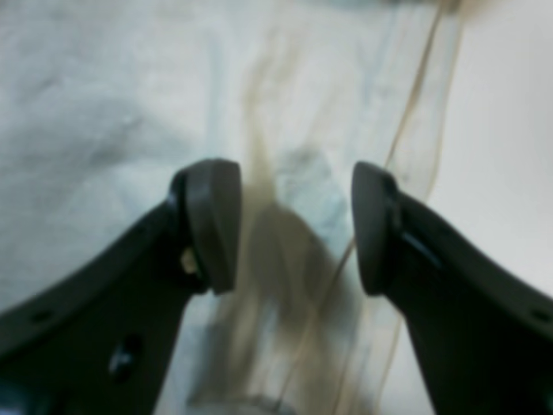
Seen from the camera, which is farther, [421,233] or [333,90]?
[333,90]

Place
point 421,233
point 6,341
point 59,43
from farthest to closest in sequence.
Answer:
1. point 59,43
2. point 421,233
3. point 6,341

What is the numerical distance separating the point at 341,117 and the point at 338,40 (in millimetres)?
31

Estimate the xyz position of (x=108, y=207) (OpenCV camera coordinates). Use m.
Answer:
(-0.075, 0.000, 0.146)

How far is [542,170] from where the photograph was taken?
0.357 ft

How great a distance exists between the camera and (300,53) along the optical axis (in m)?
0.128

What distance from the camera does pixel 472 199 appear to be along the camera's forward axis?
113mm

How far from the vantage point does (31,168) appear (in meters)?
0.153

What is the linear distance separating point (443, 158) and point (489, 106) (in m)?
0.025

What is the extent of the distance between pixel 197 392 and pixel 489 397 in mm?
112

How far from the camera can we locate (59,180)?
152 millimetres

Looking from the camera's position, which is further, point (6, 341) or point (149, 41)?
point (149, 41)

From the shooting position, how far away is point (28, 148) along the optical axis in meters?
0.152

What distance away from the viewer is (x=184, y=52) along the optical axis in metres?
0.138

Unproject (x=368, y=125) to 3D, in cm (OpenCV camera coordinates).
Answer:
(3.7, -3.2, 12.3)

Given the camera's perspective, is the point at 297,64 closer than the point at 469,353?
No

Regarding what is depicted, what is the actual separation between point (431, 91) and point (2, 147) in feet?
0.632

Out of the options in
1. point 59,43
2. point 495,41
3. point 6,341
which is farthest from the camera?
point 59,43

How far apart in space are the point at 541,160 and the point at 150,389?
144 mm

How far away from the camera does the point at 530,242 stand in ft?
0.360

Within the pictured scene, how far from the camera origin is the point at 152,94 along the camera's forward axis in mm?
141

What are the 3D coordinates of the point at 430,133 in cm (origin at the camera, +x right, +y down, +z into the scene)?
(5.9, -2.8, 11.7)

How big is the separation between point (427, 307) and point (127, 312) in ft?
0.220
